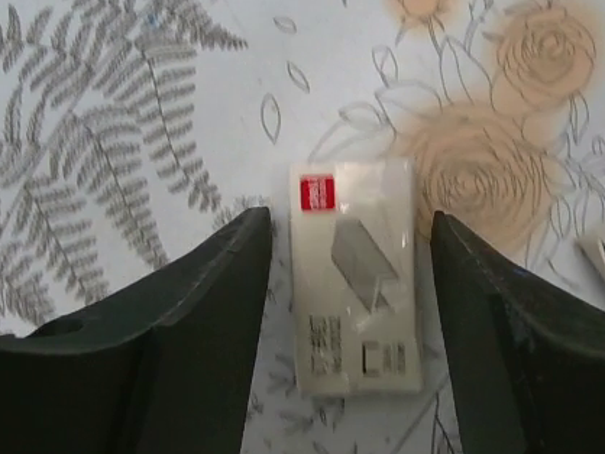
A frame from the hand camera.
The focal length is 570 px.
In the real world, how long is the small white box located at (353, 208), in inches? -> It's about 2.2 in long.
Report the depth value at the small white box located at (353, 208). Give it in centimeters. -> I'd say 13.9 cm.
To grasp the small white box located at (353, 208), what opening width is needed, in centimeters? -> About 2.9 cm.
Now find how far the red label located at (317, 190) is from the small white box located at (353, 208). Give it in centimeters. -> Looks like 1.0 cm.
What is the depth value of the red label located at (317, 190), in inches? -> Somewhere near 5.5 in.
